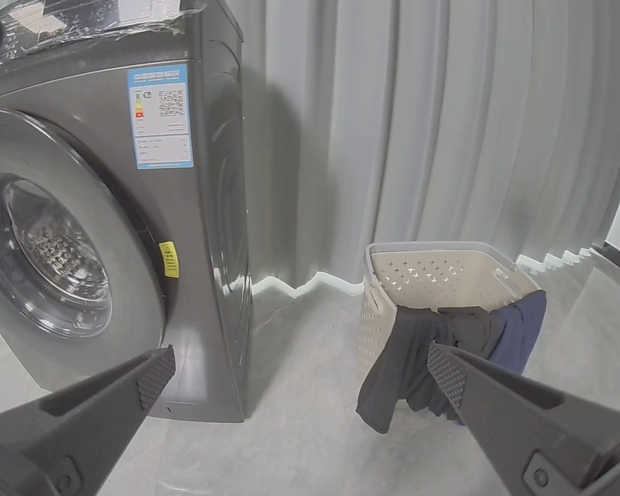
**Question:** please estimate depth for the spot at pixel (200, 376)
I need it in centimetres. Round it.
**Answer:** approx. 46 cm

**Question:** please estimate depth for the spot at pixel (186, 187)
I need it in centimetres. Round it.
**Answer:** approx. 28 cm

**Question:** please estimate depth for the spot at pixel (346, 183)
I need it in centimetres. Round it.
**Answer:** approx. 88 cm

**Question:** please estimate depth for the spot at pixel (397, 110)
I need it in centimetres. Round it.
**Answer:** approx. 80 cm

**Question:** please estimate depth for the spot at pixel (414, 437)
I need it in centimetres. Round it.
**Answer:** approx. 56 cm

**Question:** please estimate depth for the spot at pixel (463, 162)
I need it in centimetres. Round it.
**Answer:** approx. 87 cm

